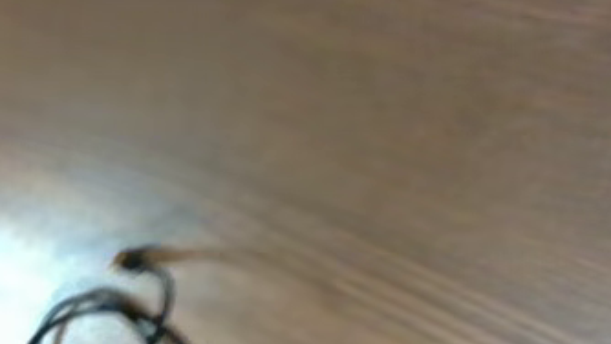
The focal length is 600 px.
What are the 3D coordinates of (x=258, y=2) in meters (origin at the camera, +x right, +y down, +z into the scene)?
(-0.030, -0.103, 0.375)

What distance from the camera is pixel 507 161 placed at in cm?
33.5

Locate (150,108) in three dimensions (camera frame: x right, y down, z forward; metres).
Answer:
(-0.107, -0.043, 0.403)

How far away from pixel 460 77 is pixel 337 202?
3.78 inches

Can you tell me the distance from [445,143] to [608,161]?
7.7 centimetres

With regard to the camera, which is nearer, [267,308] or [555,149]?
[555,149]

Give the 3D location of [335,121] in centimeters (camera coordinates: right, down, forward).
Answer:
(1.6, -2.9, 36.4)

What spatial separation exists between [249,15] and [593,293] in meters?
0.25

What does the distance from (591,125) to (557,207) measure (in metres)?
0.04

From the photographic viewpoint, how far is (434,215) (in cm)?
34.8

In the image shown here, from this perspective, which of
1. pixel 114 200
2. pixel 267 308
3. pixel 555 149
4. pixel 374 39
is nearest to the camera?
pixel 555 149

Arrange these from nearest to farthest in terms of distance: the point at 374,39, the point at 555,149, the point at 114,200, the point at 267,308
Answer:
the point at 555,149 < the point at 374,39 < the point at 267,308 < the point at 114,200

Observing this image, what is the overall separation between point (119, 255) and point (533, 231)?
27.0 centimetres

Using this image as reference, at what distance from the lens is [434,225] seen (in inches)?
13.70

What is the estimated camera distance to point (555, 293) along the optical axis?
13.00 inches

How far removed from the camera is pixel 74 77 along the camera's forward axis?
0.42m

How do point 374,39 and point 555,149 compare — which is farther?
point 374,39

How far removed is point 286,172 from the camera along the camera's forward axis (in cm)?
37.5

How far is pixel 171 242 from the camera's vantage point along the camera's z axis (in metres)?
0.40

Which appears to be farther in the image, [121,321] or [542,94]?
[121,321]

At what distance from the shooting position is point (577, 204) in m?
0.33

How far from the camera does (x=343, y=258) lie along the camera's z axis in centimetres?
36.5

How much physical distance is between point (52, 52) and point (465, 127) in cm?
29.4
